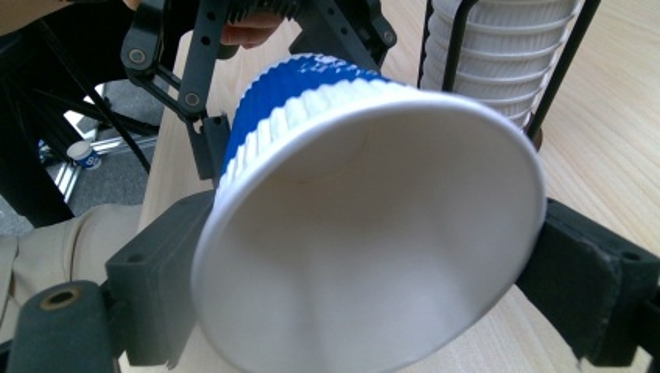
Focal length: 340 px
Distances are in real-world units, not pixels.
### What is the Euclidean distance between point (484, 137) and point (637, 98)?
312 millimetres.

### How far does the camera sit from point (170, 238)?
70 millimetres.

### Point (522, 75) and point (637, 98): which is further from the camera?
Point (637, 98).

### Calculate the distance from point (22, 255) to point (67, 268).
61 millimetres.

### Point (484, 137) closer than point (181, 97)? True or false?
True.

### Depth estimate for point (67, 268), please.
316 millimetres.

